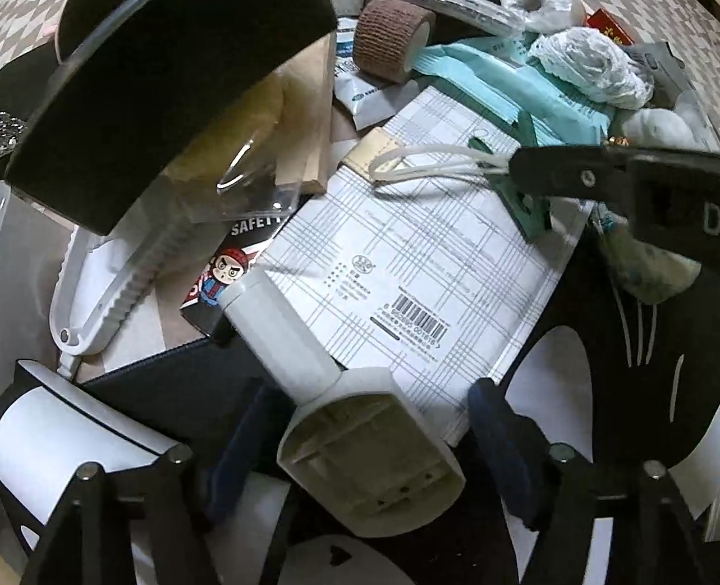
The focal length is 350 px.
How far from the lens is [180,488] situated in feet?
0.200

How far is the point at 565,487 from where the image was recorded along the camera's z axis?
0.057 m

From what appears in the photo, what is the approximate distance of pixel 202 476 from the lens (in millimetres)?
66

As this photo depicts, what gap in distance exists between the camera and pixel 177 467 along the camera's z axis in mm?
67

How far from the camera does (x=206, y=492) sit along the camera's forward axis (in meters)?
0.063
